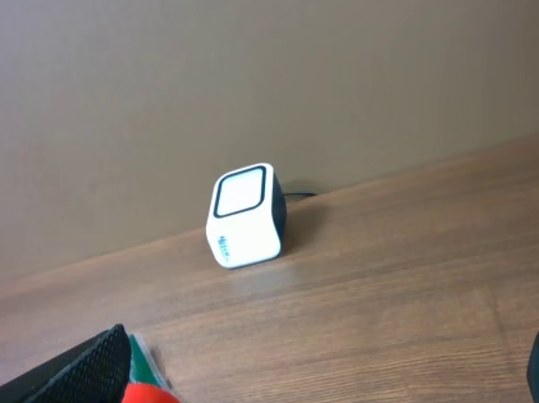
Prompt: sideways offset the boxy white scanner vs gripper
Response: Left 10.1 cm.

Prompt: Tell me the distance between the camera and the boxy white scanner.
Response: 50.9 cm.

